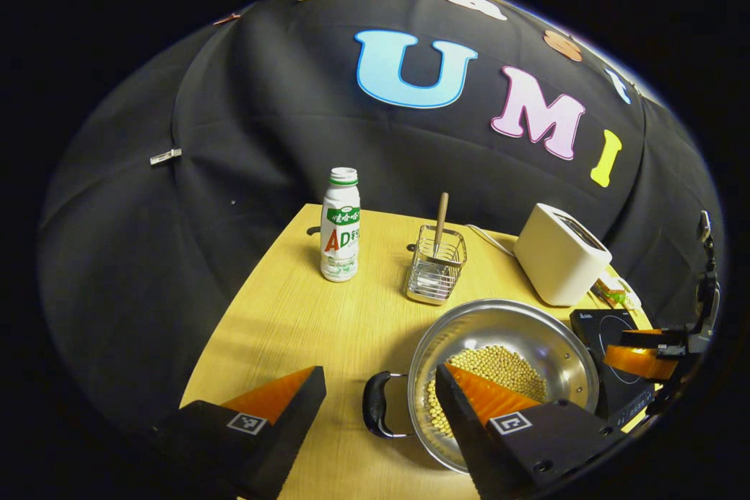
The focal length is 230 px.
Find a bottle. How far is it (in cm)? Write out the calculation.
Position in the image: (340, 226)
Endpoints: (321, 223), (359, 224)
Span in pixels = sqrt((359 - 321)^2 + (224 - 223)^2) = 38 px
Actual span: about 5.4 cm
Distance = focal length * actual span / span in pixels = 230 * 5.4 / 38 = 32.7 cm
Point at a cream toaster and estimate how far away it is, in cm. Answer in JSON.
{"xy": [561, 253], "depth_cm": 35.6}
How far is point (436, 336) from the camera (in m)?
0.248
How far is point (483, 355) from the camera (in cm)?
28.7
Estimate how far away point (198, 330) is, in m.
0.543
